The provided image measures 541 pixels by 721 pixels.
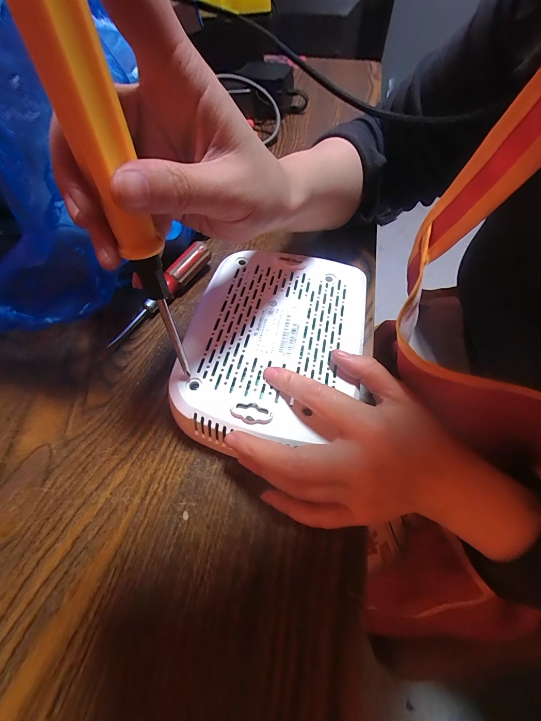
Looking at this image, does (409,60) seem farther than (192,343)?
Yes

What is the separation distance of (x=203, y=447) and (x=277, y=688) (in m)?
0.130

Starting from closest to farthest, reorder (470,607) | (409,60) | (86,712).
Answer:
(86,712) < (470,607) < (409,60)

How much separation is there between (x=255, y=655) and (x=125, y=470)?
5.15 inches

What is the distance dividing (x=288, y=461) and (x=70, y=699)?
160 mm

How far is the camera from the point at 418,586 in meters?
0.294

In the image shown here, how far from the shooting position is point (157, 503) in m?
0.189

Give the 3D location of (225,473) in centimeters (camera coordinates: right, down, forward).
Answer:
(-3.1, 7.7, 19.8)

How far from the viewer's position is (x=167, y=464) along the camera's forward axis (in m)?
0.201

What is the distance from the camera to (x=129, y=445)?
0.688 feet

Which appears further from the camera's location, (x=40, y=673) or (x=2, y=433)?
(x=2, y=433)

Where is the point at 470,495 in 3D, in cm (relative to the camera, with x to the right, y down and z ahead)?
(11.7, 7.9, 17.0)

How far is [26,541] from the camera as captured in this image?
0.180 metres

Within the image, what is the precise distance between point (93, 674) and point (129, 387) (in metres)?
0.166

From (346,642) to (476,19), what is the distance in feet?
1.220

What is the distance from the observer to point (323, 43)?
3.312 feet

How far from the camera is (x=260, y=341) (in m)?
0.210

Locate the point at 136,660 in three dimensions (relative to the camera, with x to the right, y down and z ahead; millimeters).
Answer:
(-71, 158, 153)

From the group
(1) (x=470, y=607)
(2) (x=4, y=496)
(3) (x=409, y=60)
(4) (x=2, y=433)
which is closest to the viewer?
(2) (x=4, y=496)

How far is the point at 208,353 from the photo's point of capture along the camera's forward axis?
20.3 cm

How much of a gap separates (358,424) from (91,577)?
17.9cm

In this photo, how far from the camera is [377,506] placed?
16.7cm

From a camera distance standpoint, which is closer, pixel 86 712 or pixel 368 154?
pixel 86 712
